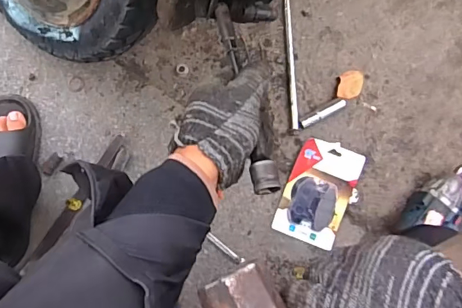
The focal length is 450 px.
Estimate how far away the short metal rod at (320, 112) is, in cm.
74.6
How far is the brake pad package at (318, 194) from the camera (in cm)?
74.3
